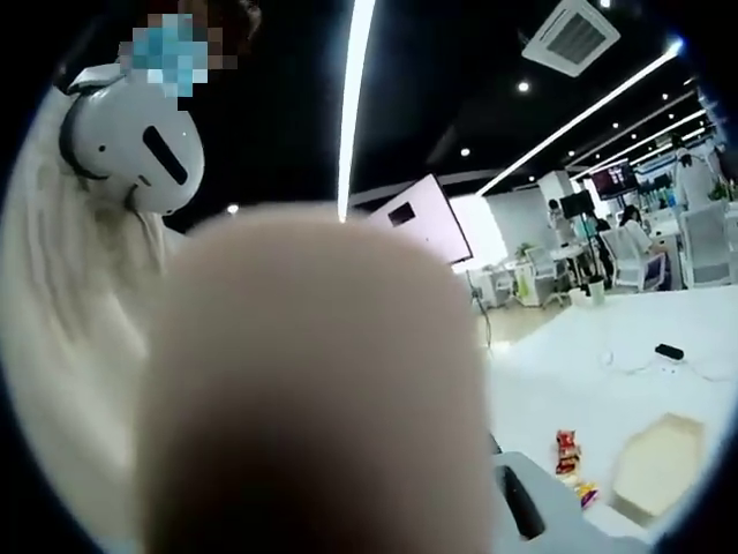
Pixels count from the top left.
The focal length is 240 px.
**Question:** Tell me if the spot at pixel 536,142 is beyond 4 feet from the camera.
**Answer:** Yes

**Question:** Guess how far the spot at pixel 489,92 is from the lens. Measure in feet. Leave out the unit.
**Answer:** 6.6

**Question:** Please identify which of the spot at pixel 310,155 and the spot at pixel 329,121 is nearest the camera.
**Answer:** spot at pixel 329,121

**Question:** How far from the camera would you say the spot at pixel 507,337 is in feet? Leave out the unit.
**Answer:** 9.2

